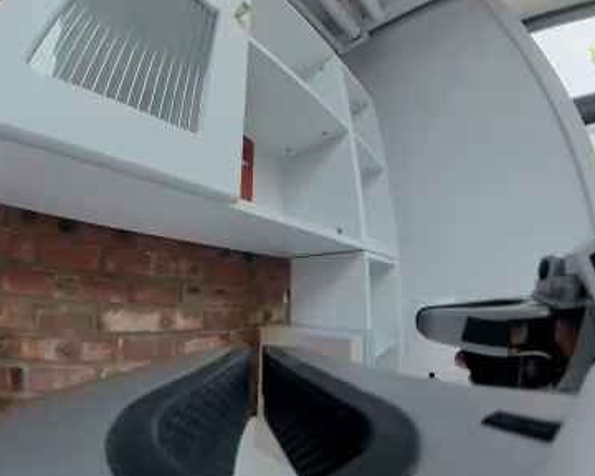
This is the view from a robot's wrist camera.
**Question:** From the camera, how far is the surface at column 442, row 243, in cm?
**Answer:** Around 103.6 cm.

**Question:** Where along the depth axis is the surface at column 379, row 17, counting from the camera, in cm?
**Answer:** That's 107.9 cm.

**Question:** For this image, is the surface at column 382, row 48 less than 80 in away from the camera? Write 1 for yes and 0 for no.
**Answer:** 1

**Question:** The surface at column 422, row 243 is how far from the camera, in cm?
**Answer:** About 108.9 cm from the camera.

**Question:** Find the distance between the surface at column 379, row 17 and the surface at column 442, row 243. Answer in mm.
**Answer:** The distance is about 1224 mm.

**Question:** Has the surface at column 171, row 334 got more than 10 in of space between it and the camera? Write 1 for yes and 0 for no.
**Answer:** 1

